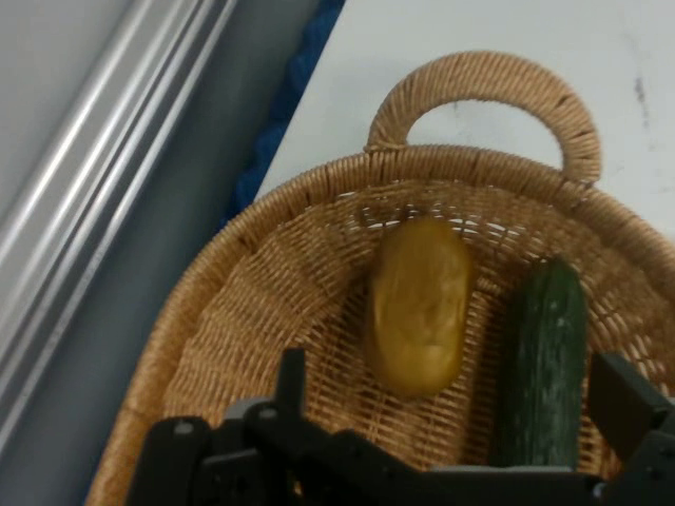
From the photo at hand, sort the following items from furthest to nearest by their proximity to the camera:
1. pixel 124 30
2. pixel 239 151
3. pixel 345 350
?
pixel 239 151
pixel 124 30
pixel 345 350

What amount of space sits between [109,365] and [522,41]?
1.538 feet

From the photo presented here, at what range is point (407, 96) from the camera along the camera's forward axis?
29.3 cm

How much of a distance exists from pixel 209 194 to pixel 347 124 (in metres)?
0.304

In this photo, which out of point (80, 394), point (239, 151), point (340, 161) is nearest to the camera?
point (340, 161)

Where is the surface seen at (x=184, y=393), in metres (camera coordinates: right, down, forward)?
(-0.075, 0.069, 0.314)

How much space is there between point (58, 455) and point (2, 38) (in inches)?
14.51

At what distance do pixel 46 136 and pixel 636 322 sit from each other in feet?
1.392

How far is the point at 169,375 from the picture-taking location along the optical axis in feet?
0.992

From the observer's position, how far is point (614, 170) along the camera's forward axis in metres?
0.385

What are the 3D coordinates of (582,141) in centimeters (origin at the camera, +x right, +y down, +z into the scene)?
(10.6, -4.8, 28.0)

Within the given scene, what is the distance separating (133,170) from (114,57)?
0.300 feet

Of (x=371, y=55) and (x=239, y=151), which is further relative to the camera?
(x=239, y=151)

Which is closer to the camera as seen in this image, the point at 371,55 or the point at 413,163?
the point at 413,163

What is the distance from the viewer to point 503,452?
0.296 metres

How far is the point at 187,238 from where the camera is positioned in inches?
26.64

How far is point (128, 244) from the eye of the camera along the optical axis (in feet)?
1.934

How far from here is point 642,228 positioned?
0.950 ft

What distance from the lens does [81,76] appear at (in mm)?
509

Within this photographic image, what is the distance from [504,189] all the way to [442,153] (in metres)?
0.037

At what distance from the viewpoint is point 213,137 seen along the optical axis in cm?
66.1

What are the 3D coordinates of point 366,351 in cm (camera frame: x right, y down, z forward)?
(1.4, 4.9, 31.3)

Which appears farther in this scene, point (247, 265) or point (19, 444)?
point (19, 444)
